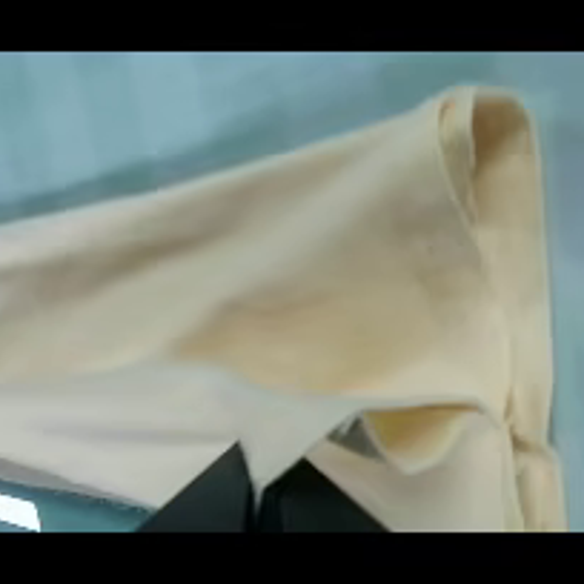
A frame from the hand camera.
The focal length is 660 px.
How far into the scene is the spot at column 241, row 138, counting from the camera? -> 26.9 centimetres
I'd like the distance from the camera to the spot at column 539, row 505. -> 22.0 centimetres
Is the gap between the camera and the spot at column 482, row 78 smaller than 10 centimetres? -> No
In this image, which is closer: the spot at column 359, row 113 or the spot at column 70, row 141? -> The spot at column 359, row 113
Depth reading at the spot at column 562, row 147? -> 19.8 centimetres
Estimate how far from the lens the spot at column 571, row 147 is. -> 19.7 centimetres
